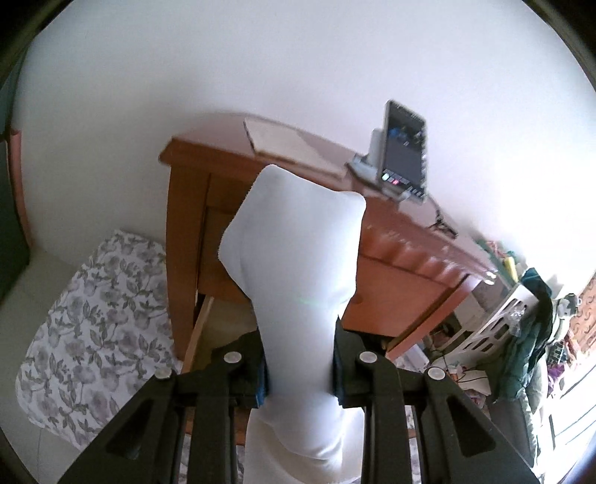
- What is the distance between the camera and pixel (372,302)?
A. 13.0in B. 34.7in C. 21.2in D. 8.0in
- A
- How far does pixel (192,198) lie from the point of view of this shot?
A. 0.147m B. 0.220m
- B
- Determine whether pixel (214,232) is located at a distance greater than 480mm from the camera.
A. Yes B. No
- B
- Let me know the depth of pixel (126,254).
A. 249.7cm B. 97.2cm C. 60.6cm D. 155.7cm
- C
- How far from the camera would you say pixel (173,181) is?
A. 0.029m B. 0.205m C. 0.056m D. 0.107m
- B
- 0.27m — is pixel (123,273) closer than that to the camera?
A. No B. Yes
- A
